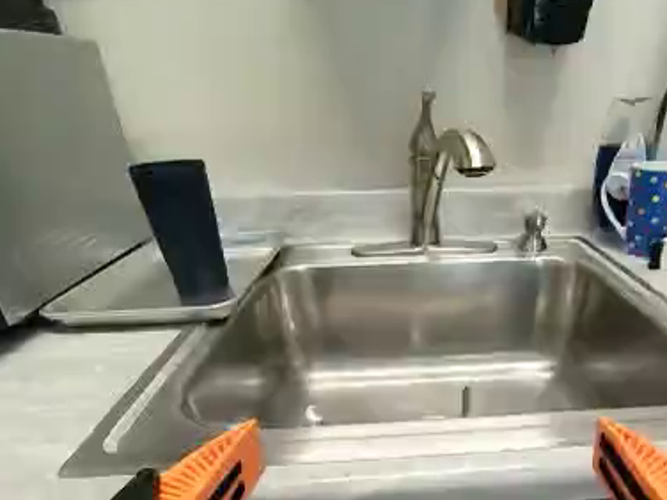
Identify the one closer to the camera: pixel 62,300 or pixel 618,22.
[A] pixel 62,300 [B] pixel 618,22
[A] pixel 62,300
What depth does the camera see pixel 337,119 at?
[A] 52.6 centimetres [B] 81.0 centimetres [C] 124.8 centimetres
[B] 81.0 centimetres
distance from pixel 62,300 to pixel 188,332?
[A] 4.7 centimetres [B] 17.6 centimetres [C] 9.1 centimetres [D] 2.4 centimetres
[B] 17.6 centimetres
